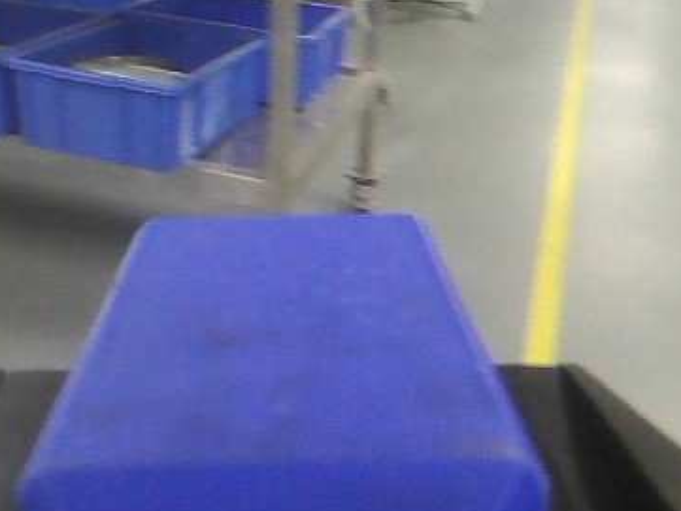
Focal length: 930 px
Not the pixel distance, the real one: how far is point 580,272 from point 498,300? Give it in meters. Looks like 0.248 m.
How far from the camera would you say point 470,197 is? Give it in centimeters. 252.1 cm or so.
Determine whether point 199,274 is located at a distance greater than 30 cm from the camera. no
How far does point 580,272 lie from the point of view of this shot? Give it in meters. Estimated at 2.195 m.
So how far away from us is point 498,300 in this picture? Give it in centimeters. About 206.8 cm from the camera.
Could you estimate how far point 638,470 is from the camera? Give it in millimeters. Close to 92 mm.
